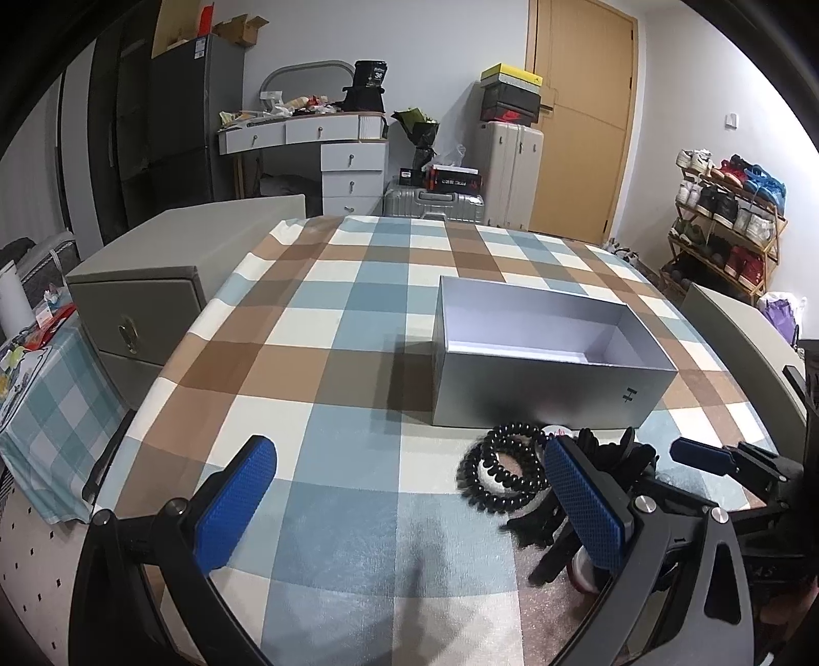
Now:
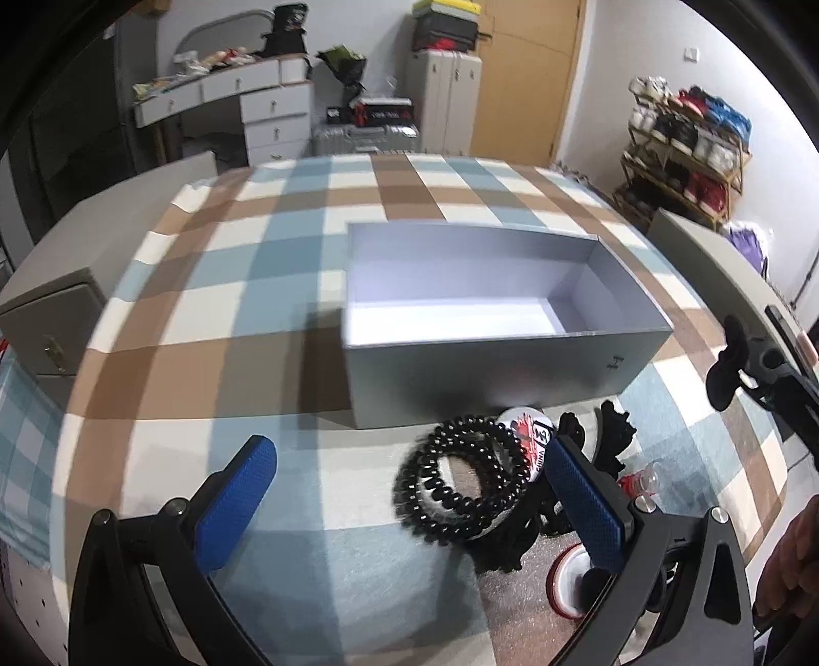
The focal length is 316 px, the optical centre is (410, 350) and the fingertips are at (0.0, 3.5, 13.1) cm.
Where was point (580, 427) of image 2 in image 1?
[595, 440]
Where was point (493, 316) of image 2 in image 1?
[544, 354]
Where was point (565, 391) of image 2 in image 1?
[591, 417]
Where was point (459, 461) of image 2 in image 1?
[507, 457]
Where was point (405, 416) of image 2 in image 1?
[470, 419]
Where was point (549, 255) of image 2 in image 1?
[588, 317]
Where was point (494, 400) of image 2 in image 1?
[538, 418]
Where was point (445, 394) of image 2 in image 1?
[502, 408]
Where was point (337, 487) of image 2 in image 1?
[413, 463]
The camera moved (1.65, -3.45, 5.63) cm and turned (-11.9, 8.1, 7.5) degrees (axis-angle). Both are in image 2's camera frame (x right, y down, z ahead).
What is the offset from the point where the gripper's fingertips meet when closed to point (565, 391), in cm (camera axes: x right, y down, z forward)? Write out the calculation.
In image 1: (591, 417)
Lens distortion: large, but it has little effect on this depth
With the camera's turn undone = (591, 417) rotated by (11.9, -8.1, -7.5) degrees = (536, 329)
Parallax in y = 329 - 391 = -62 px
Pixels from centre = 329 - 350 = -21 px
Depth = (focal length * move down - pixels from centre * move ahead) / parallax = (316 * (-3.45) - (-21) * 5.63) / (-62) = (-1090.2 - (-118.23)) / (-62) = -971.97 / (-62) = 15.7 cm
Right of the camera ~ 8.5 cm
Down from the camera ~ 2.3 cm
From the fingertips = (right, down, depth) - fingertips = (8.5, 2.3, 15.7) - (0.0, 3.5, 13.1) = (8.5, -1.2, 2.6) cm
If I closed now, would that point be between the fingertips? no
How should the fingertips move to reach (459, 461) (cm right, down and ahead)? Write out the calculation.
In image 1: (507, 457)
Lens distortion: small
With the camera's turn undone = (507, 457) rotated by (11.9, -8.1, -7.5) degrees = (465, 376)
Parallax in y = 376 - 461 = -85 px
Pixels from centre = 376 - 350 = 26 px
Depth = (focal length * move down - pixels from centre * move ahead) / parallax = (316 * (-3.45) - 26 * 5.63) / (-85) = (-1090.2 - 146.38) / (-85) = -1236.58 / (-85) = 14.5 cm
Right of the camera ~ 2.4 cm
Down from the camera ~ 5.4 cm
From the fingertips = (right, down, depth) - fingertips = (2.4, 5.4, 14.5) - (0.0, 3.5, 13.1) = (2.4, 1.9, 1.4) cm
If I closed now, would that point be between the fingertips? no
